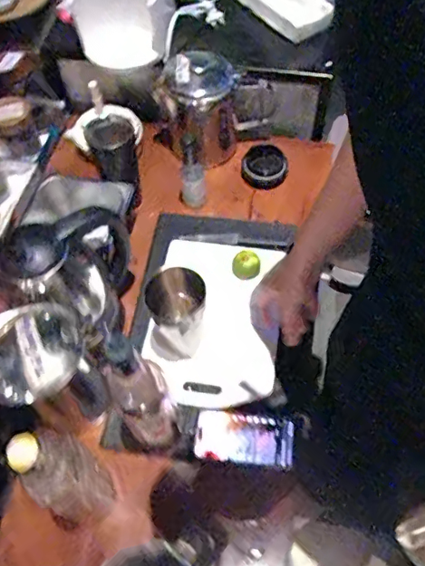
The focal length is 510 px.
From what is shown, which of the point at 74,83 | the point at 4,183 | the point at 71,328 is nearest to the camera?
the point at 71,328

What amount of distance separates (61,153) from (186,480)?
2.245 feet

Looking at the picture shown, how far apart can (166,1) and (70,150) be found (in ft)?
1.140

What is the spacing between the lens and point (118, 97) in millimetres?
1020

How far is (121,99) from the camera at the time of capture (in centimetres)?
102.1

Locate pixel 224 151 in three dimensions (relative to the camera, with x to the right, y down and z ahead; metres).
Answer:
(0.023, -0.259, 0.995)

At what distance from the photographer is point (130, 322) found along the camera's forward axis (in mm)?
866

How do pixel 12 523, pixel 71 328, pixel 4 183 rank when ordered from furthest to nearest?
pixel 4 183 > pixel 12 523 > pixel 71 328

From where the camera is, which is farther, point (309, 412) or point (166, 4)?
point (166, 4)

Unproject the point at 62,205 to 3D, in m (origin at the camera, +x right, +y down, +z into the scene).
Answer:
(-0.268, -0.139, 0.910)

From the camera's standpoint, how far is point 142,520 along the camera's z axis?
69.6cm

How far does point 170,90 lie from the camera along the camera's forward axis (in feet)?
2.981

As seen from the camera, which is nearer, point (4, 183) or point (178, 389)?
point (178, 389)

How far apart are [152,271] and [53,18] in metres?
0.559

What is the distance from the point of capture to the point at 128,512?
0.700 metres

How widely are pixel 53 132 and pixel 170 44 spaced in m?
0.297

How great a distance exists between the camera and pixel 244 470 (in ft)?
2.400

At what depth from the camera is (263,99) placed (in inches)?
37.74

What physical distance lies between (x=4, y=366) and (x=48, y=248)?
15.7 cm

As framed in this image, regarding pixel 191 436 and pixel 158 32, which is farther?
pixel 158 32

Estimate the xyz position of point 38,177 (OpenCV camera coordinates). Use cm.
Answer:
(-34.1, -20.6, 99.8)

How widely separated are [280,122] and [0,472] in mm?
782

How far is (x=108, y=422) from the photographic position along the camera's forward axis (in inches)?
30.17
